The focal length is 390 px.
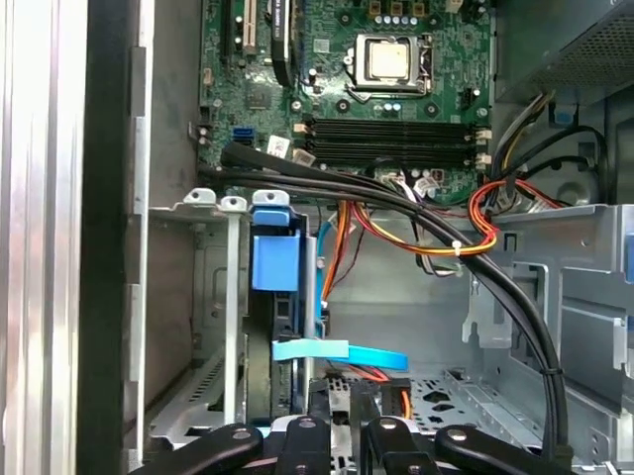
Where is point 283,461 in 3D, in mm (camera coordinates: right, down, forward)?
(-8, 50, 89)

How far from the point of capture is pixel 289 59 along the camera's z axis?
0.27m

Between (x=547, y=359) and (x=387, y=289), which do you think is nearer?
(x=547, y=359)

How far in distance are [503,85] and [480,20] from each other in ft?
0.20

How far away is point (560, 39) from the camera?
25.0 centimetres

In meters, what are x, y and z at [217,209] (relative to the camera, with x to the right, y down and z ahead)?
(-0.052, -0.017, 0.203)

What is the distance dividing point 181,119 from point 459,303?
0.902ft

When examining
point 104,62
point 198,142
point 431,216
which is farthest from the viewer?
point 198,142

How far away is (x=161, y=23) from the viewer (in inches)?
9.35

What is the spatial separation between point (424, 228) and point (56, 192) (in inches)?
12.38

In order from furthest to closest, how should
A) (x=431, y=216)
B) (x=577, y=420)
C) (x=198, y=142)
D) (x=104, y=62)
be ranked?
(x=198, y=142), (x=431, y=216), (x=577, y=420), (x=104, y=62)

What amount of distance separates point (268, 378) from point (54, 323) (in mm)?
258

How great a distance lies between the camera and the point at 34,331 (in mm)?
343

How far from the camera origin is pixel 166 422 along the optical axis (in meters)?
0.20

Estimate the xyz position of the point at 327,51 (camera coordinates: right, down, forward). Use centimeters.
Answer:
(0.8, -16.1, 32.9)

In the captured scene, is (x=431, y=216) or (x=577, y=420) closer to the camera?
(x=577, y=420)

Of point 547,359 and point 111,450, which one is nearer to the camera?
point 111,450

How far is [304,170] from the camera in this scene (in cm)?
25.8

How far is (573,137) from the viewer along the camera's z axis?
0.34m

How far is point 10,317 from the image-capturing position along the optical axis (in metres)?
0.34

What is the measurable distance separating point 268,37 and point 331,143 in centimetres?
10.6

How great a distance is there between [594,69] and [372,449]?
1.010ft

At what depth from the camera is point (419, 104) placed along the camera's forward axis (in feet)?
1.08
